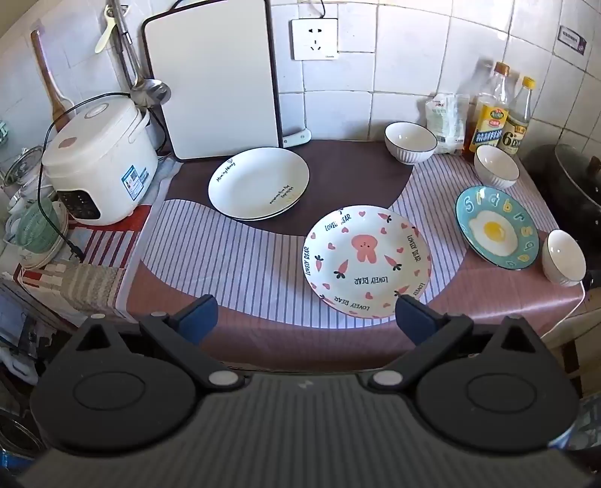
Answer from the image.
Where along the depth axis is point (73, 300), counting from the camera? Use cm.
From the lens, point (73, 300) is about 43.5 centimeters away.

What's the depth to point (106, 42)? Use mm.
Seen from the camera, point (106, 42) lies at a depth of 357 millimeters.

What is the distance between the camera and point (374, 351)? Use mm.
Point (374, 351) is at a depth of 427 millimeters.

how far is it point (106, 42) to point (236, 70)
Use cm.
A string stretched from point (106, 42) to point (236, 70) would measure 29.6 centimeters.

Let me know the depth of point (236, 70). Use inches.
Looking through the camera, point (236, 70) is about 18.9 inches away.

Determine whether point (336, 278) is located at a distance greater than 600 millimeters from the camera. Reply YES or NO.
NO.

